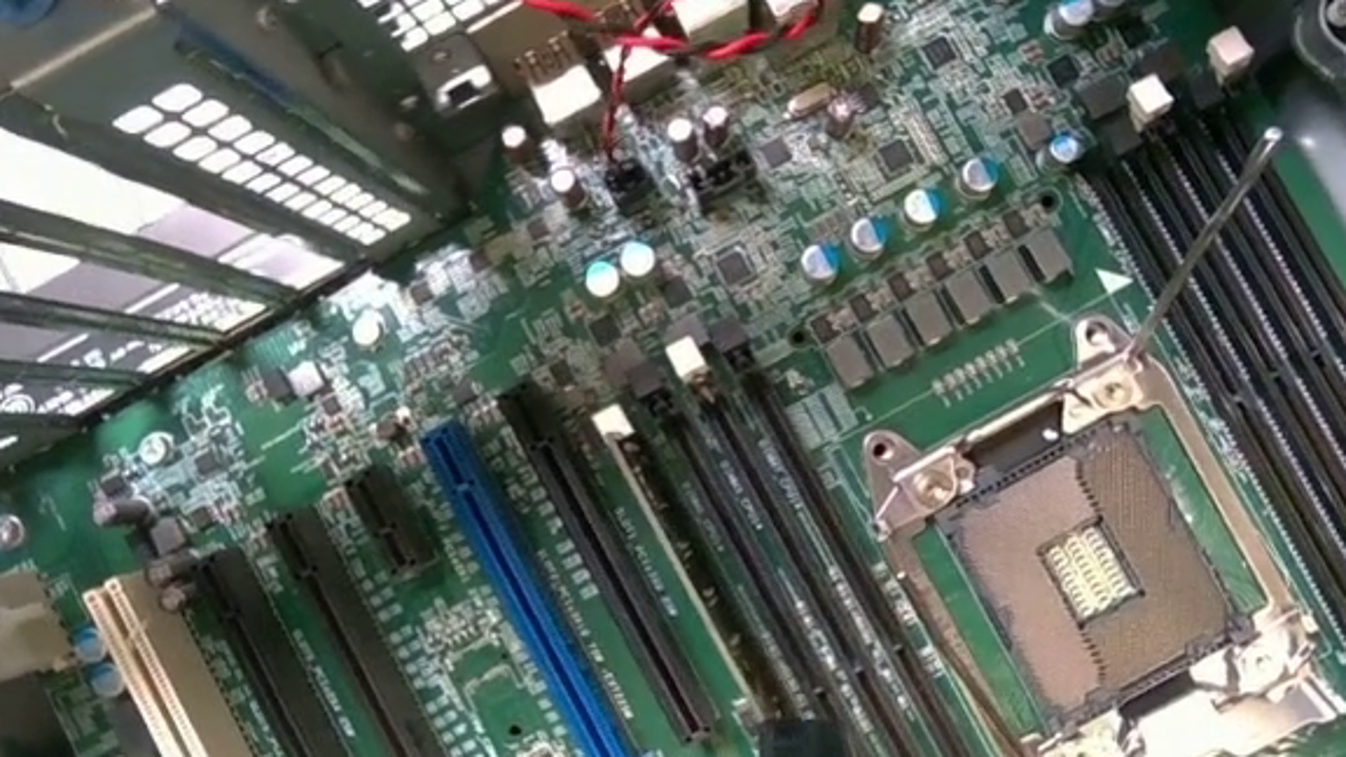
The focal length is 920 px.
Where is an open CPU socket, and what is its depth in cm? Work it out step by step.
Position in the image: (1090, 582)
Edge pixels: (948, 658), (1245, 499)
Apparent span = sqrt((1245 - 948)^2 + (658 - 499)^2) = 337 px
Actual span ≈ 7.8 cm
Distance from the camera = focal length * actual span / apparent span = 920 * 7.8 / 337 = 21.3 cm
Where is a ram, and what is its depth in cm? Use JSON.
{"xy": [695, 566], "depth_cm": 21.0}
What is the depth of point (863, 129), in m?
0.22
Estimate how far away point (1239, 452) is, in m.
0.21
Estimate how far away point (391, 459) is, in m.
0.22
